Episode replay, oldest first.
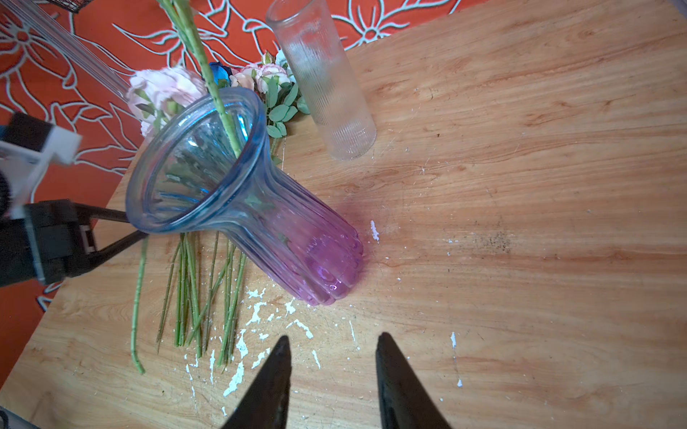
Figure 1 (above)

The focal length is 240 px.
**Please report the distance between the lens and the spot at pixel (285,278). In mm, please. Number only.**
228

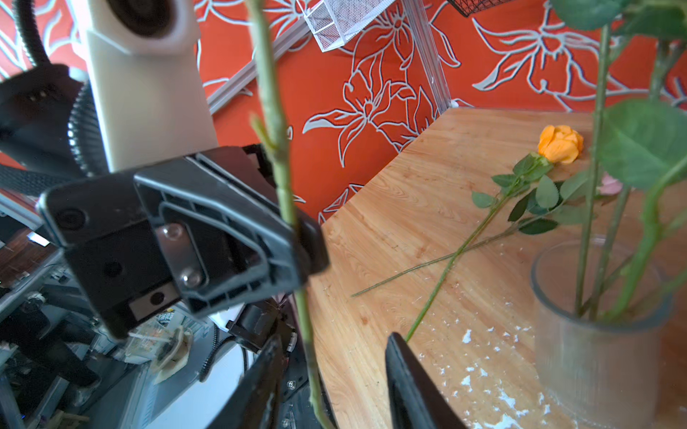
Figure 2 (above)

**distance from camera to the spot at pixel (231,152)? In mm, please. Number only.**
113

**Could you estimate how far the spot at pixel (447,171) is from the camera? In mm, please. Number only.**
608

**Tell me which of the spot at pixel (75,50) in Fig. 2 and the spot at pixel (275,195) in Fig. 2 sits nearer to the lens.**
spot at pixel (275,195) in Fig. 2

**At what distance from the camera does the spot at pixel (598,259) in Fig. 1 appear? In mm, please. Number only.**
233

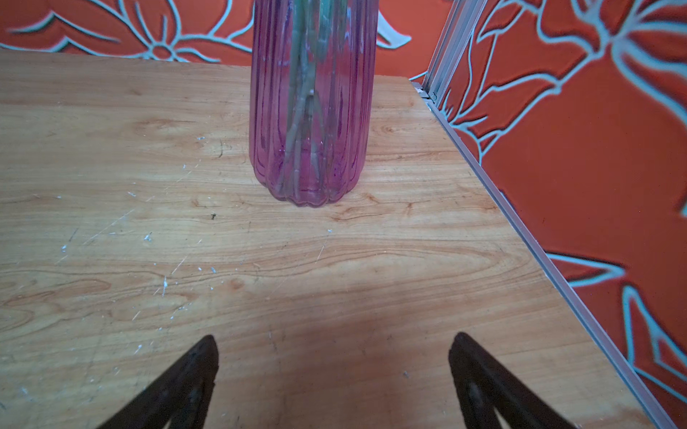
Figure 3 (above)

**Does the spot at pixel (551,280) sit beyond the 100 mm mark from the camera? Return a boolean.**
true

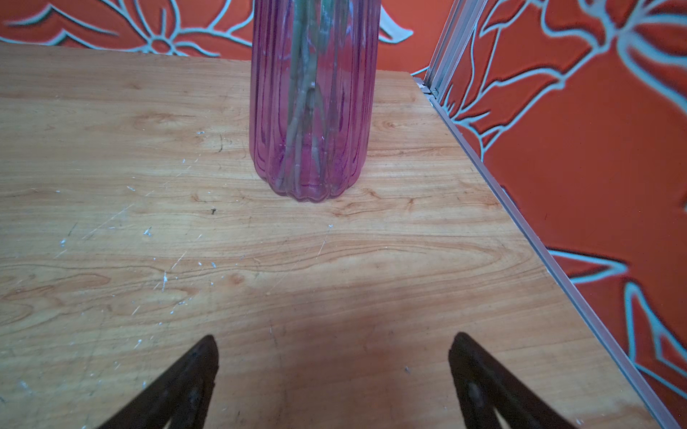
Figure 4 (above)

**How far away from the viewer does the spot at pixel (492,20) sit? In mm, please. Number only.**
356

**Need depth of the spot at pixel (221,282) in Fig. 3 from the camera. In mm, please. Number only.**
171

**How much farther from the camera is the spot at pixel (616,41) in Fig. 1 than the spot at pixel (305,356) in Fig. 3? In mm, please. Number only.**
163

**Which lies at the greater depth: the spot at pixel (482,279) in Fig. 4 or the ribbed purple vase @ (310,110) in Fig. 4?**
spot at pixel (482,279) in Fig. 4

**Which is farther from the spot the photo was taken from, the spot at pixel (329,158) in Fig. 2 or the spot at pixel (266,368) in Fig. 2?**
spot at pixel (329,158) in Fig. 2

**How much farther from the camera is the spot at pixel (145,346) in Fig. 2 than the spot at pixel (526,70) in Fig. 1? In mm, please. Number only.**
373

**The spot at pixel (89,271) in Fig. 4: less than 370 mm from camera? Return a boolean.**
true

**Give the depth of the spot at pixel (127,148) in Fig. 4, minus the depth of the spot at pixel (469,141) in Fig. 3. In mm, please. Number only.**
-187

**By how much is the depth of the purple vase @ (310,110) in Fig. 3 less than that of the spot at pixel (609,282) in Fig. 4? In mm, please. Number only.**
89

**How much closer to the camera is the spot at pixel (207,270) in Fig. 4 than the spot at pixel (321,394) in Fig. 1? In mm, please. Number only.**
92

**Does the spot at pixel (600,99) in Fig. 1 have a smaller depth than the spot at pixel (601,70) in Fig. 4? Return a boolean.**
false

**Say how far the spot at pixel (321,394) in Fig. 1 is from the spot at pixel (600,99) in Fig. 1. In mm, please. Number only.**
451

